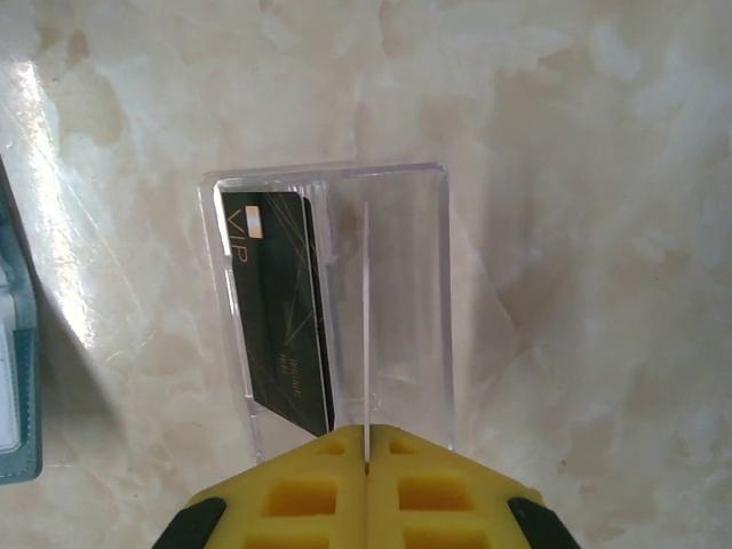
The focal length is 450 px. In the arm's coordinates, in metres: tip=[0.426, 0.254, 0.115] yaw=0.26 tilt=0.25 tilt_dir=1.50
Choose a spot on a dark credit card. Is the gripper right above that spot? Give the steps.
Dark credit card: pixel (284, 309)
Going straight down, the gripper lands at: (346, 310)
Gap right in the image: about -0.023 m
Gap up in the image: about 0.012 m
Image right, in the arm's axes = (cos(yaw), sin(yaw)) = (cos(0.26), sin(0.26)) = (0.966, 0.257)
Image up, in the arm's axes = (-sin(yaw), cos(yaw)) = (-0.257, 0.966)
Move = gap right * image right + gap up * image up = -0.023 * (0.966, 0.257) + 0.012 * (-0.257, 0.966) = (-0.025, 0.006) m
New position = tip + move = (0.426, 0.254) + (-0.025, 0.006) = (0.401, 0.260) m
Length of the move = sqrt((-0.025)^2 + 0.006^2) = 0.026 m
Lined up (within 0.02 m)? 0.026 >= 0.02, so no
